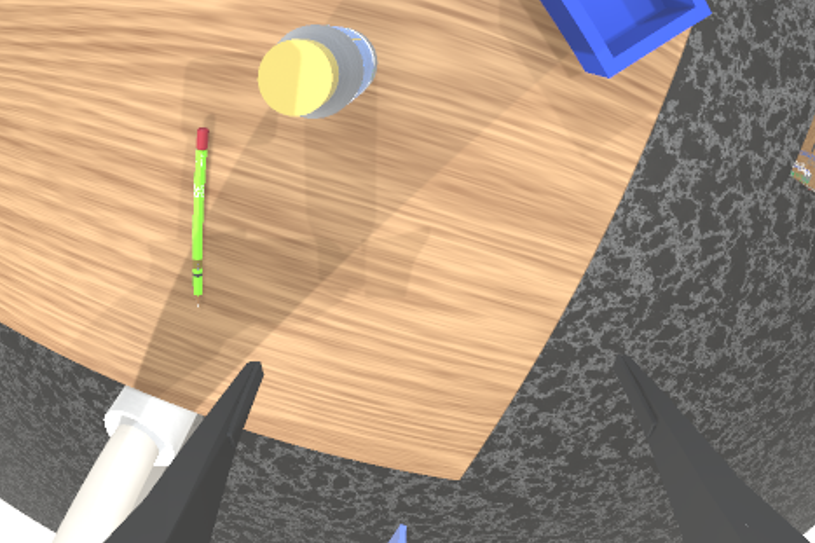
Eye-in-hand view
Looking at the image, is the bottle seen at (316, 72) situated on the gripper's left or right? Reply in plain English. To reach the bottle seen at (316, 72), the hand has to go left.
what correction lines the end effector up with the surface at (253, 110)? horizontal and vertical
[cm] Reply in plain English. Getting the TCP in line with the surface at (253, 110) takes 10.7cm to the left and 4.6cm up.
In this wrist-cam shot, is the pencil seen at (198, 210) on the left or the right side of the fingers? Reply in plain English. For alignment with the pencil seen at (198, 210), the direction of travel is left.
